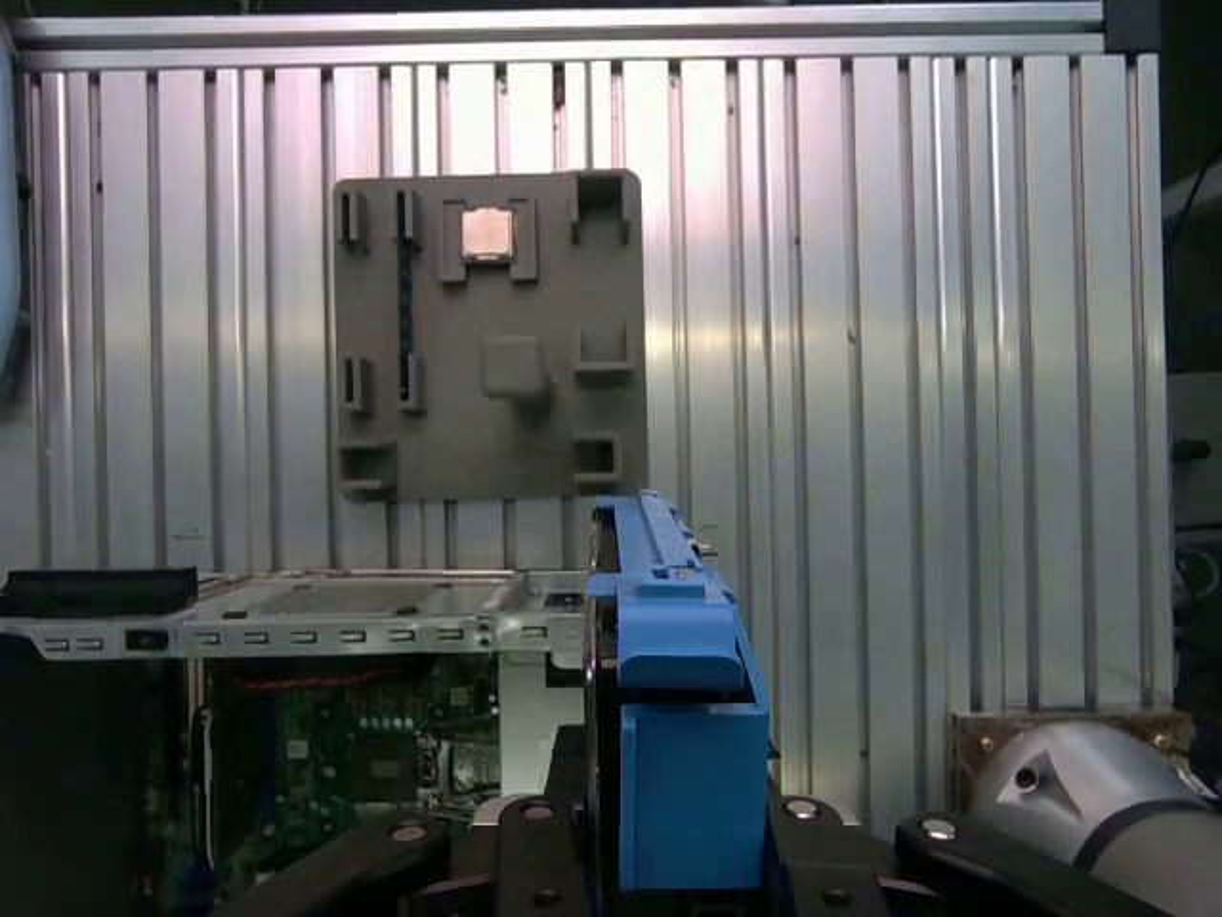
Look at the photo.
Input: Teleop here, how wide is the chip so I can set the jaws (mm)?
Output: 33 mm
Input: Along the viewing direction, how far away is the chip (mm)?
Output: 498 mm
